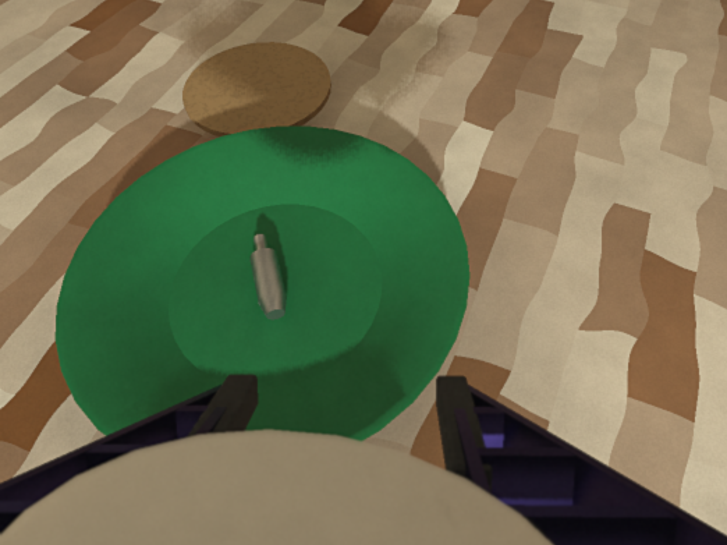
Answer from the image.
Measured sideways from the fingers, the position of the coaster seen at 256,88 is 7.0 cm left.
Centering the tool tip on the plate seen at 202,311 calls for a sideways translation of 6.8 cm left.
The Euclidean distance from the gripper fingertips to the plug is 10.8 cm.
The gap between the jaw tips and pixel 100,322 is about 13.4 cm.
Looking down the gripper's axis, the fingertips are behind the plate seen at 202,311 by 10.2 cm.
The approach depth from the fingertips to the coaster is about 21.0 cm.
